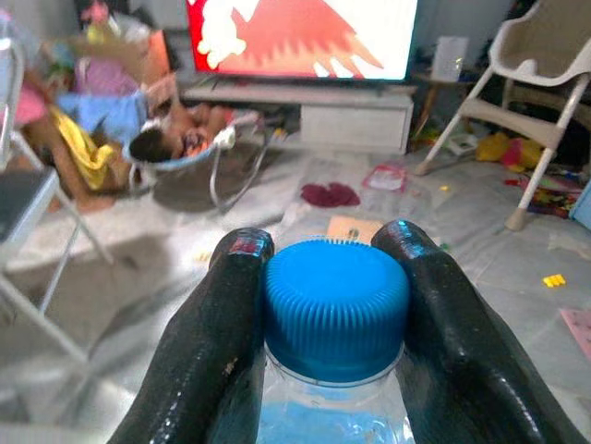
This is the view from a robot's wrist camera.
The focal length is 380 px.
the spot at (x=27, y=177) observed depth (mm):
1005
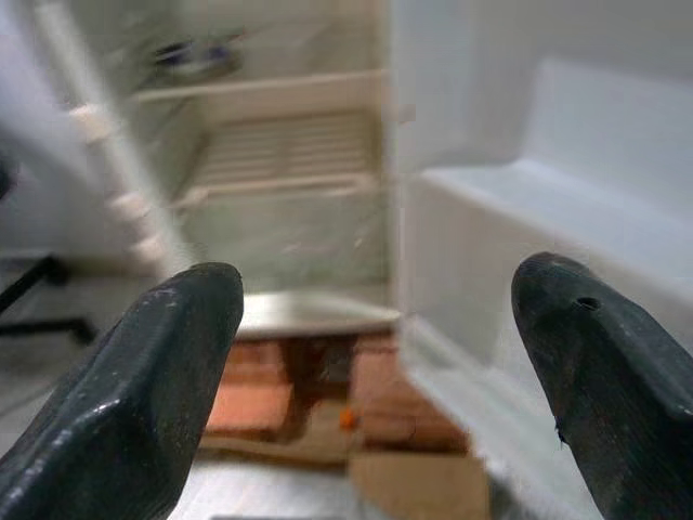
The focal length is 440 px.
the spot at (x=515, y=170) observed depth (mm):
418
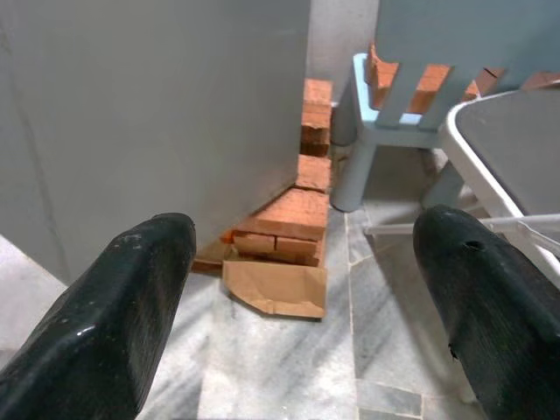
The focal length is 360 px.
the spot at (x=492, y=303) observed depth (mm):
67
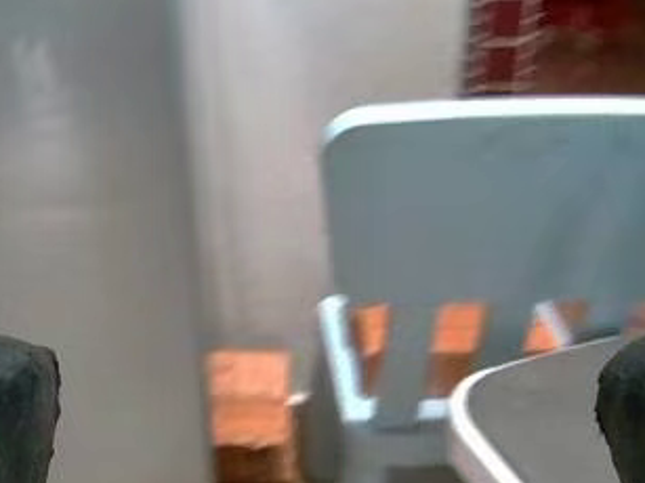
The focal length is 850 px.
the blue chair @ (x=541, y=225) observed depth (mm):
730
